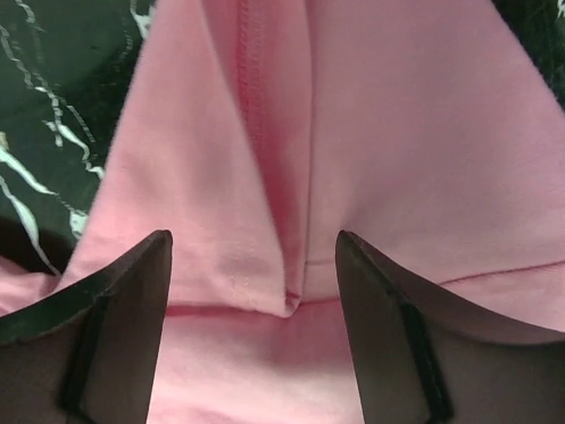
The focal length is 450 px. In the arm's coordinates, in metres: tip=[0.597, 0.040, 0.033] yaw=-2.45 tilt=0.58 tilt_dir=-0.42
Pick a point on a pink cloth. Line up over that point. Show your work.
Pink cloth: pixel (333, 79)
Where the gripper would land: (253, 240)
Offset right in the picture ≈ 0.023 m
Offset up in the picture ≈ 0.053 m
Picture right, in the arm's axes = (cos(yaw), sin(yaw)) = (cos(-2.45), sin(-2.45)) = (-0.770, -0.638)
Picture up, in the arm's axes = (-sin(yaw), cos(yaw)) = (0.638, -0.770)
Move = offset right × picture right + offset up × picture up = 0.023 × (-0.770, -0.638) + 0.053 × (0.638, -0.770) = (0.016, -0.055) m
Goal = tip + move = (0.597, 0.040) + (0.016, -0.055) = (0.613, -0.015) m
Distance to move = √(0.016² + (-0.055)²) = 0.057 m
Lined up to begin with (within 0.02 m)? 0.057 ≥ 0.02, so no
